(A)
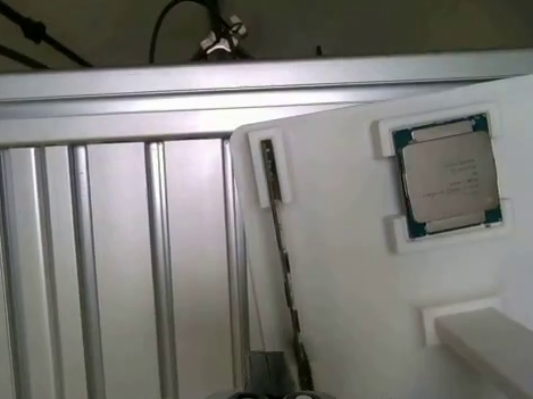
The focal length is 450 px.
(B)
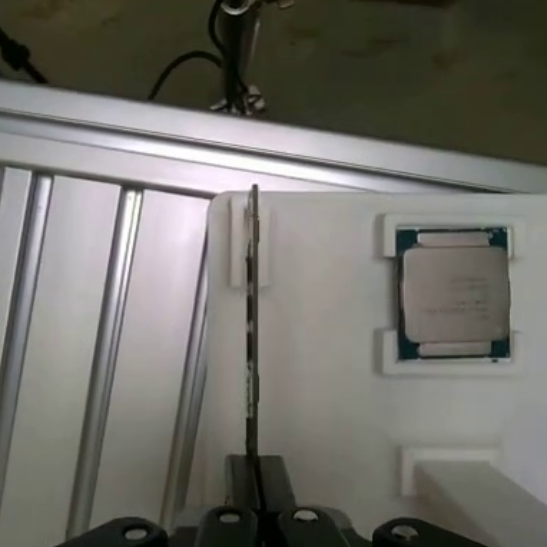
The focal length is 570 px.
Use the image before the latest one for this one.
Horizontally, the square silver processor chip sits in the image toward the right.
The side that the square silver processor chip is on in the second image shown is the right.
